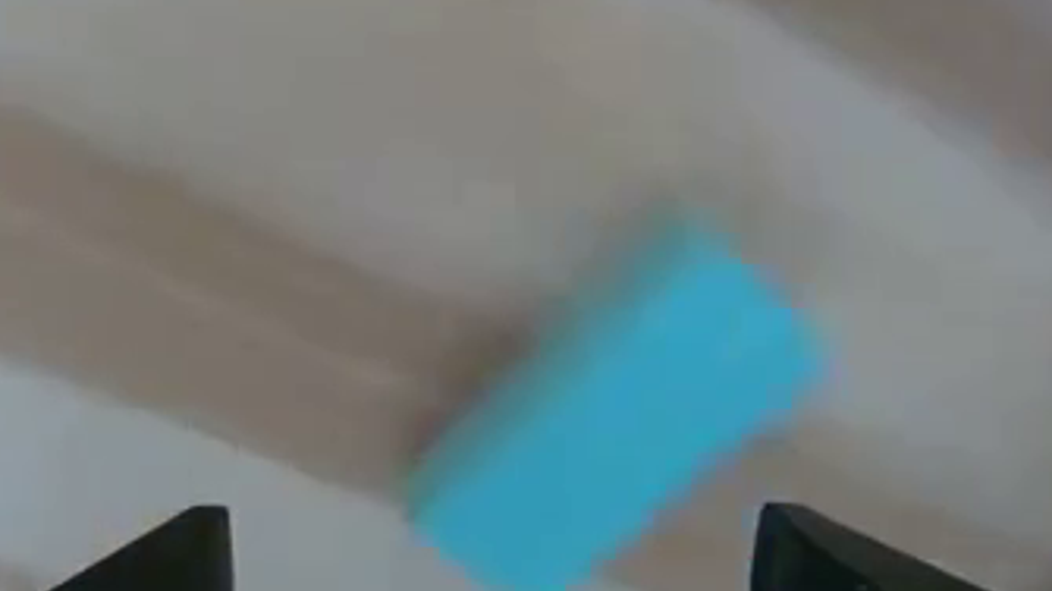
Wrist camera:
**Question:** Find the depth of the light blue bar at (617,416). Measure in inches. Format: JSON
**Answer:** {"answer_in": 5.4}

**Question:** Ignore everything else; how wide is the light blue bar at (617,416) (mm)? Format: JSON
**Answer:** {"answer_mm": 30}

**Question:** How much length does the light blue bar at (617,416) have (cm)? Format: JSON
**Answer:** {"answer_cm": 5.8}

